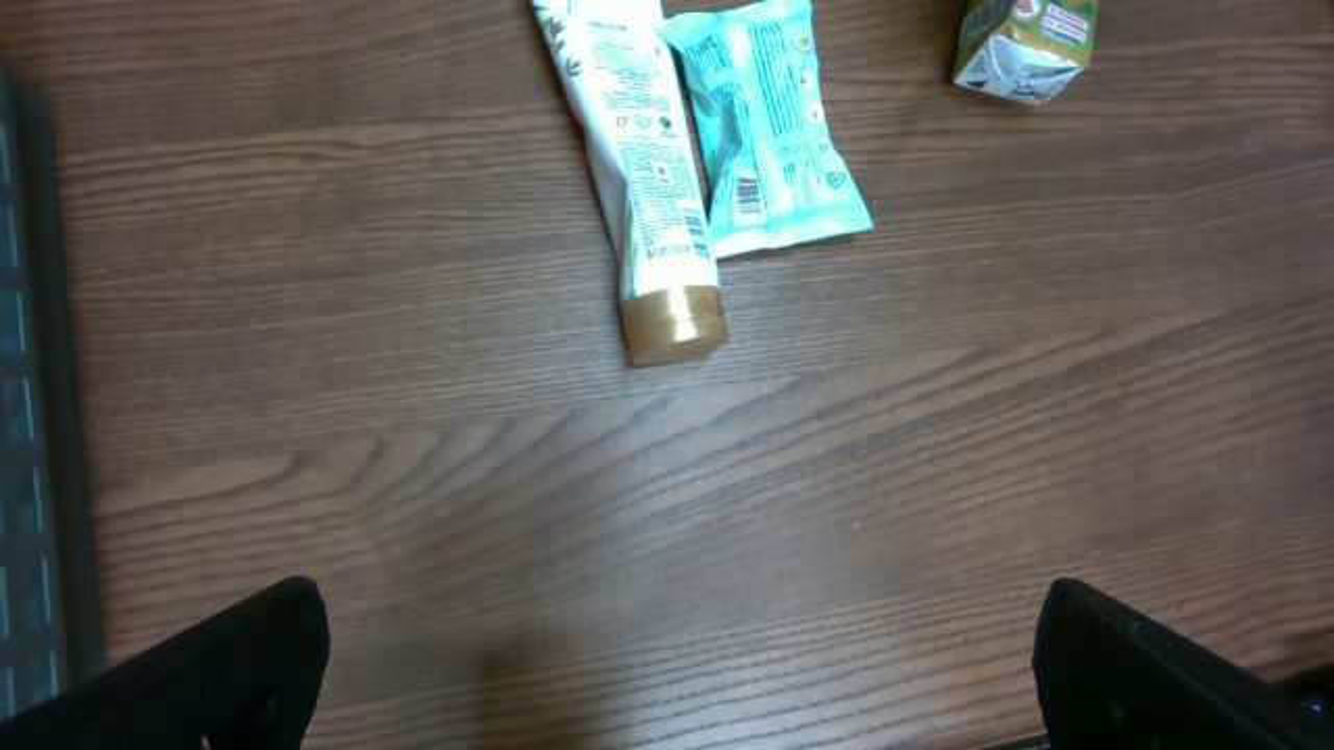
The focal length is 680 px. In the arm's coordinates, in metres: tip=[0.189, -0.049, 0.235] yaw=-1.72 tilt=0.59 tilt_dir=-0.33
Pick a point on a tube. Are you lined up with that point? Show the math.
Tube: at (609, 51)
Where the gripper would land: (608, 501)
Gap right in the image ≈ -0.006 m
Gap up in the image ≈ 0.219 m
Image right, in the arm's axes = (cos(yaw), sin(yaw)) = (cos(-1.72), sin(-1.72)) = (-0.149, -0.989)
Image up, in the arm's axes = (-sin(yaw), cos(yaw)) = (0.989, -0.149)
Move = gap right × image right + gap up × image up = -0.006 × (-0.149, -0.989) + 0.219 × (0.989, -0.149) = (0.217, -0.027) m
New position = tip + move = (0.189, -0.049) + (0.217, -0.027) = (0.406, -0.076) m
Length of the move = √(0.217² + (-0.027)²) = 0.219 m
Lined up (within 0.02 m)? 0.219 ≥ 0.02, so no
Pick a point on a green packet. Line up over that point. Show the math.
Green packet: at (1026, 38)
Where the gripper would land: (608, 501)
Gap right in the image ≈ 0.199 m
Gap up in the image ≈ 0.230 m
Image right, in the arm's axes = (cos(yaw), sin(yaw)) = (cos(-1.72), sin(-1.72)) = (-0.149, -0.989)
Image up, in the arm's axes = (-sin(yaw), cos(yaw)) = (0.989, -0.149)
Move = gap right × image right + gap up × image up = 0.199 × (-0.149, -0.989) + 0.230 × (0.989, -0.149) = (0.198, -0.231) m
New position = tip + move = (0.189, -0.049) + (0.198, -0.231) = (0.387, -0.280) m
Length of the move = √(0.198² + (-0.231)²) = 0.304 m
Already lined up (within 0.02 m)? 0.304 ≥ 0.02, so no
